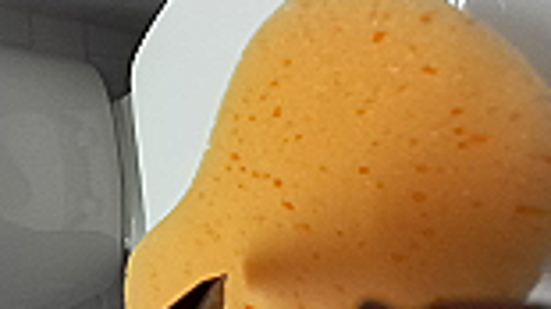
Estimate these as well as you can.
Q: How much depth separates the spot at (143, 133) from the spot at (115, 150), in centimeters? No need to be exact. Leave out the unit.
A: 6
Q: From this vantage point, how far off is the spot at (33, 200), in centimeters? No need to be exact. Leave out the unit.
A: 33
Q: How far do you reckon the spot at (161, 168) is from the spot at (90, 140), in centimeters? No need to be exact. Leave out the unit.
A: 12
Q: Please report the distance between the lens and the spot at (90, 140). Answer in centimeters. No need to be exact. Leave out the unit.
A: 37
